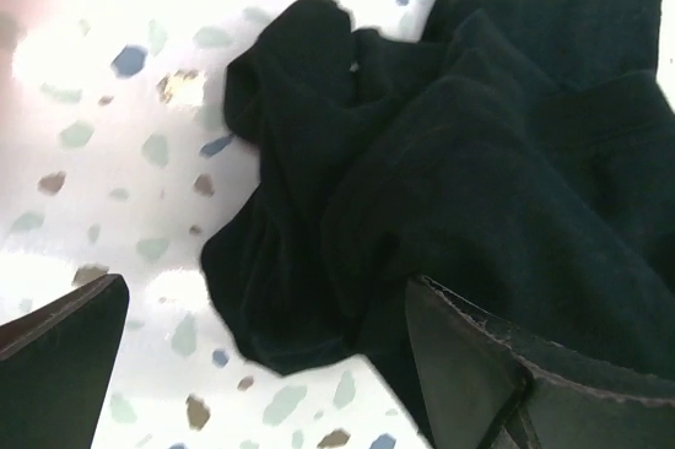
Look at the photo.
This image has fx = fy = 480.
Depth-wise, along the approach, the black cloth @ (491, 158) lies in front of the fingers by 2.7 centimeters.
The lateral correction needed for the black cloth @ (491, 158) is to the right.
